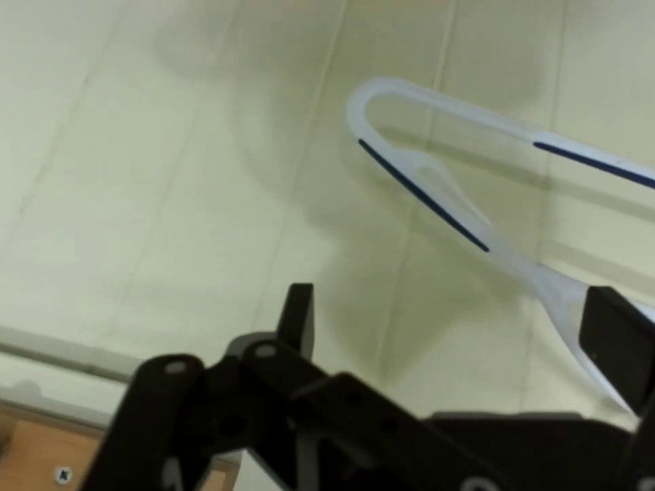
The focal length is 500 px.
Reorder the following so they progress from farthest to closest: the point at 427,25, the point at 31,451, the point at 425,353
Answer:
the point at 427,25, the point at 425,353, the point at 31,451

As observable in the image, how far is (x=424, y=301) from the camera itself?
31.7 cm

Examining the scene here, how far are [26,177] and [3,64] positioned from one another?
0.099 meters

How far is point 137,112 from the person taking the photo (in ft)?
1.207

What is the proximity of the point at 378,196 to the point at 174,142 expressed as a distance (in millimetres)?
149

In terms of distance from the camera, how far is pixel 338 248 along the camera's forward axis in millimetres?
330

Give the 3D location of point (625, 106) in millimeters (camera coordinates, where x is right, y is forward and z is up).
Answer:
(220, 361, 103)

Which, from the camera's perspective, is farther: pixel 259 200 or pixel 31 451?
pixel 259 200

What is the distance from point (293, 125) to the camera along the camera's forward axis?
14.23 inches

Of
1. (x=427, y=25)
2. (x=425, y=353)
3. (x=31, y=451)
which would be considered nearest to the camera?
(x=31, y=451)

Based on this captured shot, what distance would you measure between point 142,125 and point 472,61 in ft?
0.814

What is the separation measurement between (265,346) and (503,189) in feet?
0.885

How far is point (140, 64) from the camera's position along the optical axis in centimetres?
38.2

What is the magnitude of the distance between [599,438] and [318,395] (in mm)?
52

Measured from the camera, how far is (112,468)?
0.082 m

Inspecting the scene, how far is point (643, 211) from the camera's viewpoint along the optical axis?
33.3cm

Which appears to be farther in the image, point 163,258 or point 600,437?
point 163,258

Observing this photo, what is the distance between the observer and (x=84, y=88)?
0.375 meters

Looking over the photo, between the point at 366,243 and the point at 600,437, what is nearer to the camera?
the point at 600,437

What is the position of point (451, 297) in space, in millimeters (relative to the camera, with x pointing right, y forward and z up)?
(79, 317, -33)

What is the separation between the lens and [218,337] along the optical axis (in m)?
0.312

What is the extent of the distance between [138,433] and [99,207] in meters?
0.286

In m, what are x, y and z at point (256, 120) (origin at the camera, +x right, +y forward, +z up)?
(-0.051, 0.363, 0.090)
